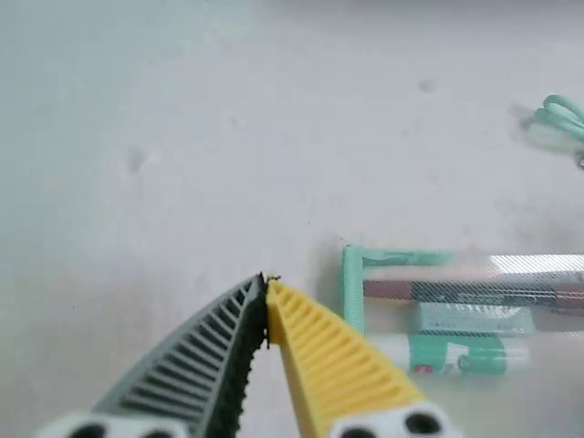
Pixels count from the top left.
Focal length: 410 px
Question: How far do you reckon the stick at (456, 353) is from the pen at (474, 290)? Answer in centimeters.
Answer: Approximately 4.4 centimeters.

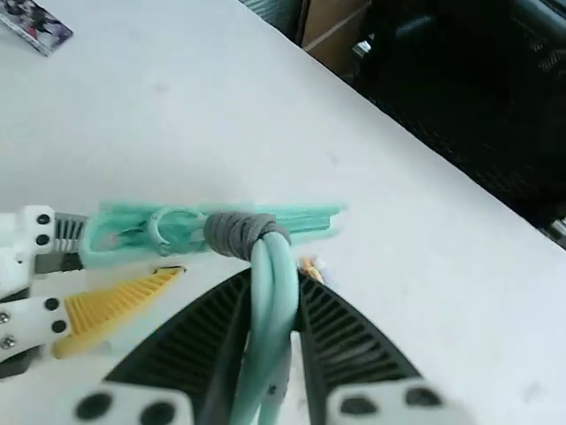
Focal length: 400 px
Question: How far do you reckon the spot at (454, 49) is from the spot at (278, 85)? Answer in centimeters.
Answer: Approximately 24.8 centimeters.

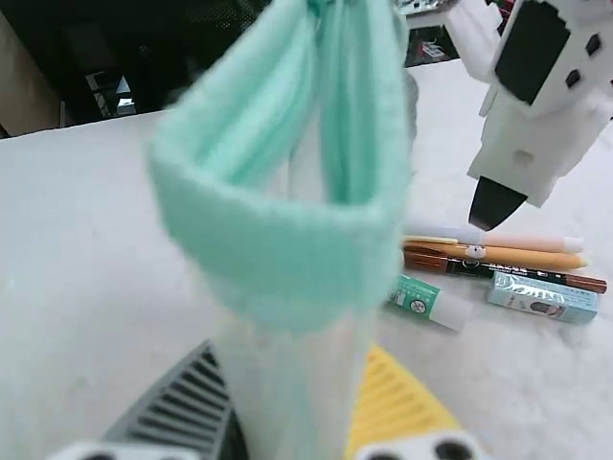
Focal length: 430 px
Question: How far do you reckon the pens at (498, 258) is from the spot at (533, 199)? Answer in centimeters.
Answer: Approximately 7.6 centimeters.

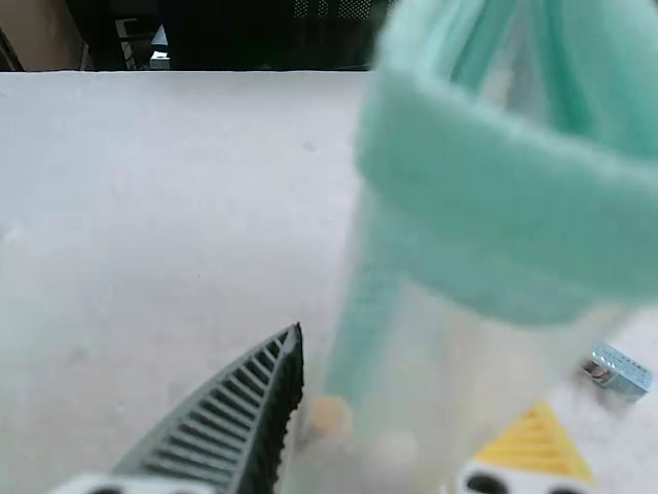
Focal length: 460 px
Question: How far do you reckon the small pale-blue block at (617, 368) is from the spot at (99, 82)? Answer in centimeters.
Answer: Approximately 44.1 centimeters.

